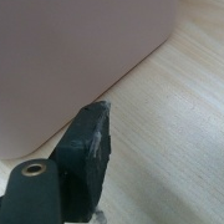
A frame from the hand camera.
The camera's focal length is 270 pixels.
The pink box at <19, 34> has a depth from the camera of 101 mm.
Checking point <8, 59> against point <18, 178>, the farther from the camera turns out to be point <8, 59>.
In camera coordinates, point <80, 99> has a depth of 154 mm.
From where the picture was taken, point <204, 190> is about 134 mm away.
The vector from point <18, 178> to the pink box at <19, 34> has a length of 56 mm.
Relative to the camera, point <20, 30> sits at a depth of 100 mm.
